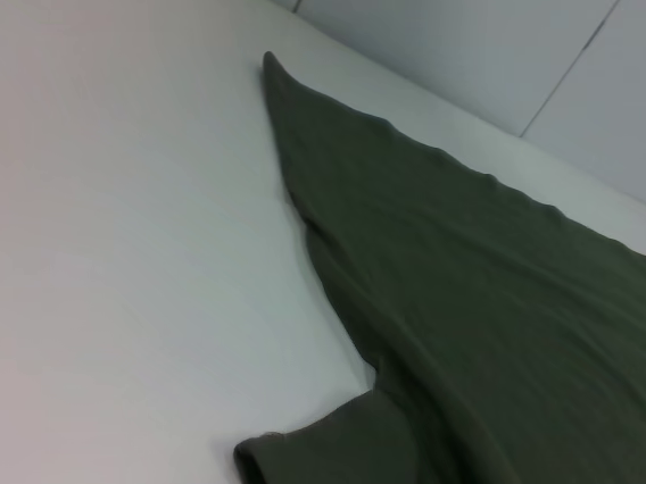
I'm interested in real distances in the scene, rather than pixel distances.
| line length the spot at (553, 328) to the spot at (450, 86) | 61.4 cm |
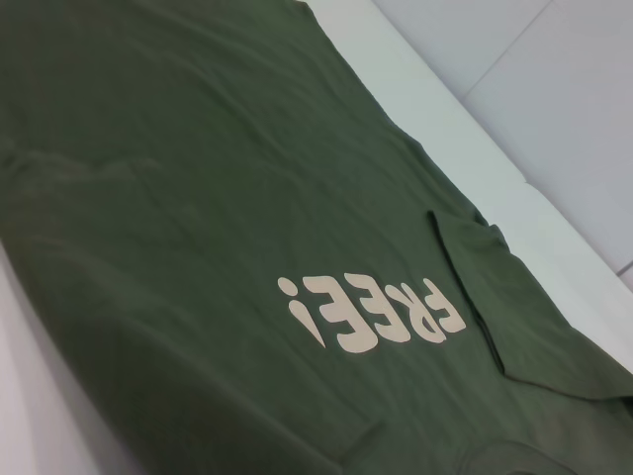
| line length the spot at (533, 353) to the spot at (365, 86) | 38.1 cm |
